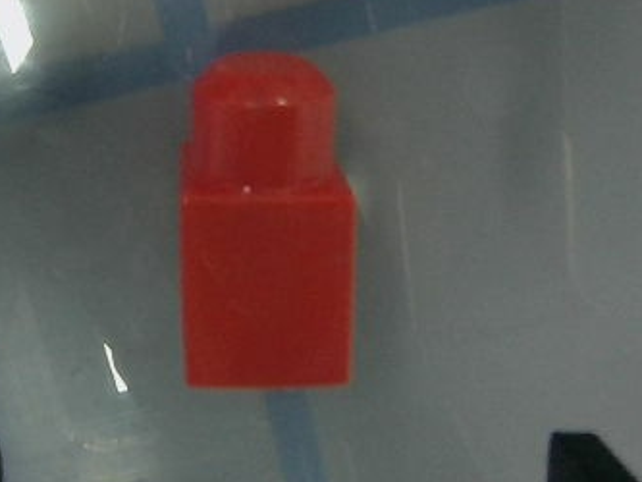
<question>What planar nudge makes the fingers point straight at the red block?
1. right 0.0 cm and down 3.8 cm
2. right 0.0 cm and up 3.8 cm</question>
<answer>2</answer>
